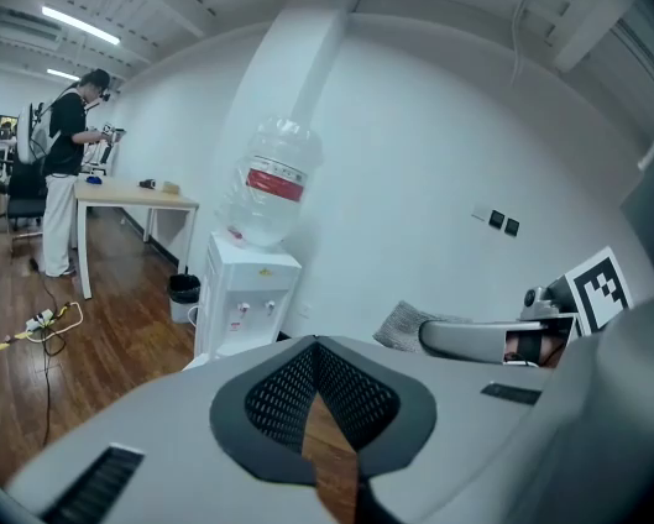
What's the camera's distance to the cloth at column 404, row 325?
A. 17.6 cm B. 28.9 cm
A.
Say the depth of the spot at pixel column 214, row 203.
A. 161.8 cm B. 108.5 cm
B.
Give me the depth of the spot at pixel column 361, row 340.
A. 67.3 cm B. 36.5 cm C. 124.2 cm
C.
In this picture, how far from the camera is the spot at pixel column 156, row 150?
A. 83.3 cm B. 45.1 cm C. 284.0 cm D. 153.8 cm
D.
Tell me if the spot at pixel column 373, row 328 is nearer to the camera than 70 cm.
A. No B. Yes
A.
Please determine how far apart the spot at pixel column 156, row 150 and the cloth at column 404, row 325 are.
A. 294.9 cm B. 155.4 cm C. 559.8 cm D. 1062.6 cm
A.
